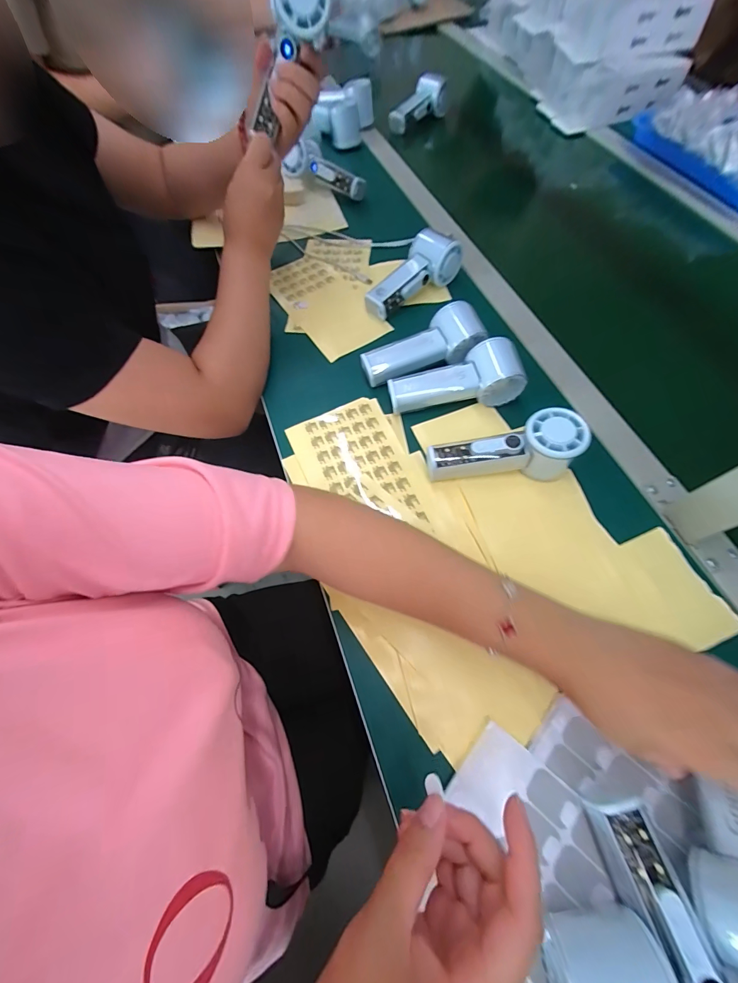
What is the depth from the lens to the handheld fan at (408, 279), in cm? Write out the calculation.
Opposite edges: (451, 238), (380, 319)
Real size across the line of sight ~ 15.0 cm
Size in pixels = sqrt((451 - 380)**2 + (319 - 238)**2) = 108 px
Focal length ~ 360 px
Depth = focal length * real size / size in pixels = 360 * 15.0 / 108 = 50.0 cm
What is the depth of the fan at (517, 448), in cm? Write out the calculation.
Opposite edges: (430, 478), (589, 427)
Real size across the line of sight ~ 17.2 cm
Size in pixels = sqrt((589 - 430)**2 + (478 - 427)**2) = 167 px
Depth = focal length * real size / size in pixels = 360 * 17.2 / 167 = 37.1 cm
